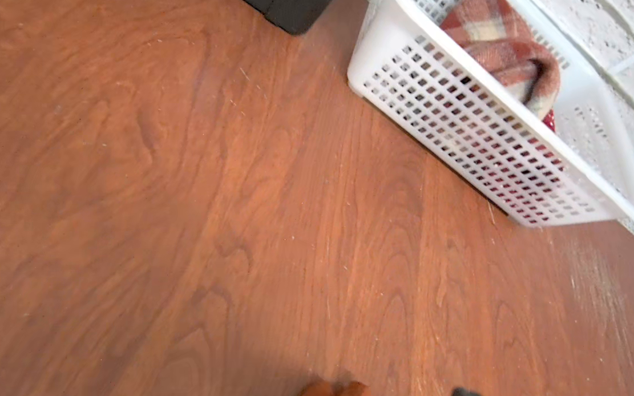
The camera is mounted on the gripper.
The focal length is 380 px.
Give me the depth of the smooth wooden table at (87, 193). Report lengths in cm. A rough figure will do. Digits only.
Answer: 20
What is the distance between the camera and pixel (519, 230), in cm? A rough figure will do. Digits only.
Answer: 47
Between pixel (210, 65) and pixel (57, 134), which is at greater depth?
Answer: pixel (210, 65)
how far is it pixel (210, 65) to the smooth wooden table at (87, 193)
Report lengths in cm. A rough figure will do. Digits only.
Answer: 14
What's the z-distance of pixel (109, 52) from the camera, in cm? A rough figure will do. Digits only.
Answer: 25
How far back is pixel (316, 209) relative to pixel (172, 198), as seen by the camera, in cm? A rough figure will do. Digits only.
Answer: 7
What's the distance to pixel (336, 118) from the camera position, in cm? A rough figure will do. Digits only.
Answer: 36
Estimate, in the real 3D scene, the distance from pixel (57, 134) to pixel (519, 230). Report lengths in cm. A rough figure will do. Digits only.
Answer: 47
